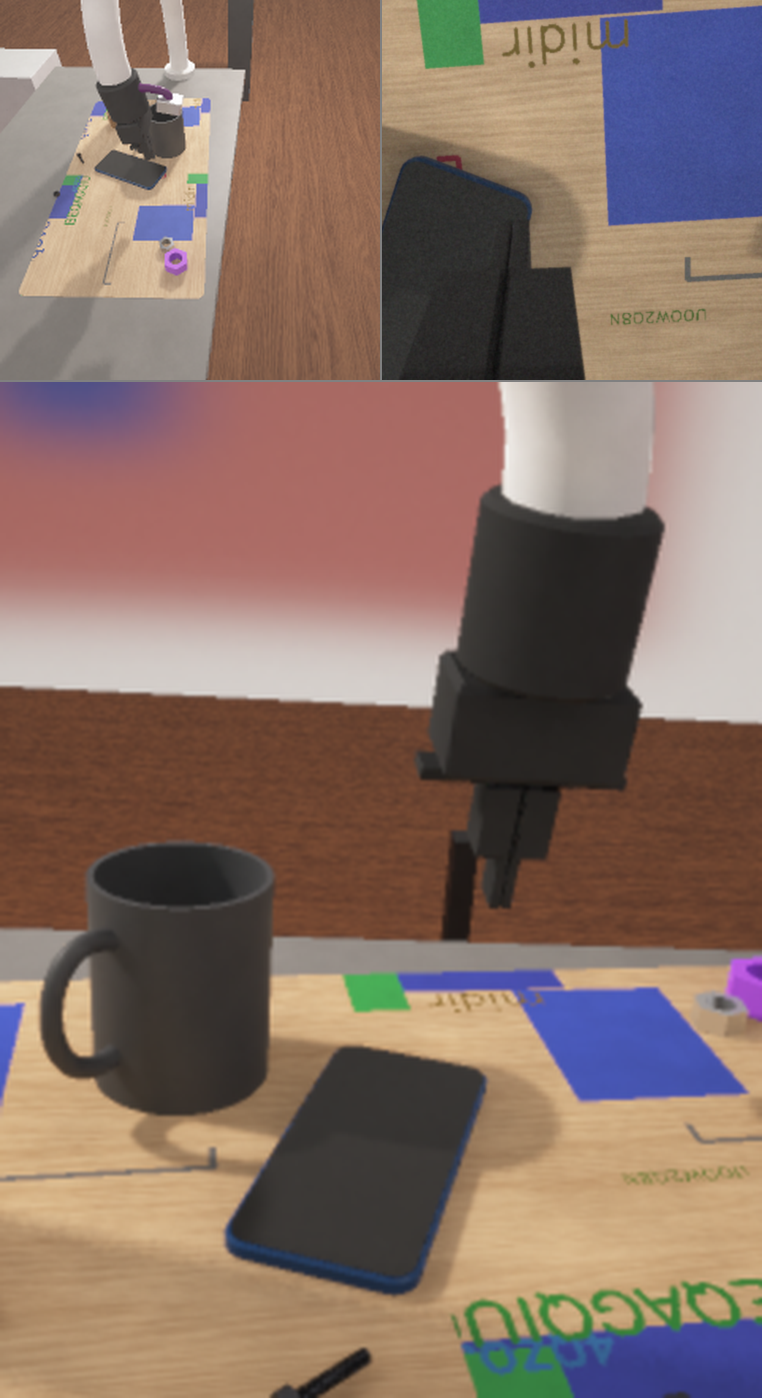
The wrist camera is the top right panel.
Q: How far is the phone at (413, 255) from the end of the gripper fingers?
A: The gap is 11.5 centimetres.
